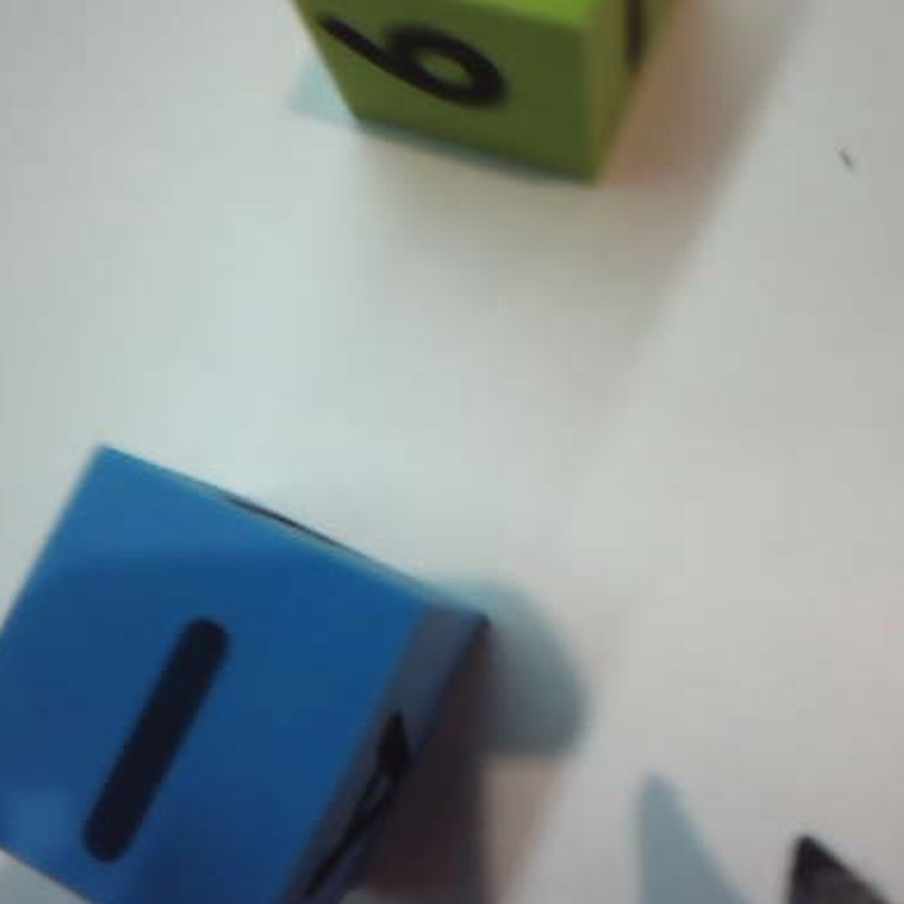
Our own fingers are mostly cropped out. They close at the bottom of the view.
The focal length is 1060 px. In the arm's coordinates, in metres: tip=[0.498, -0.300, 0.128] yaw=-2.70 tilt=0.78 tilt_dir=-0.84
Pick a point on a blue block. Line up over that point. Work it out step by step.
Blue block: pixel (202, 713)
Going straight down, the gripper lands at: (514, 803)
Error right in the picture ≈ -0.029 m
Error up in the picture ≈ 0.013 m
Picture right, in the arm's axes = (cos(yaw), sin(yaw)) = (cos(-2.70), sin(-2.70)) = (-0.904, -0.427)
Picture up, in the arm's axes = (-sin(yaw), cos(yaw)) = (0.427, -0.904)
Move = error right * picture right + error up * picture up = -0.029 * (-0.904, -0.427) + 0.013 * (0.427, -0.904) = (0.032, 0.001) m
Goal = tip + move = (0.498, -0.300) + (0.032, 0.001) = (0.530, -0.299) m
Length of the move = sqrt(0.032^2 + 0.001^2) = 0.032 m
Lined up to begin with (within 0.02 m)? 0.032 >= 0.02, so no
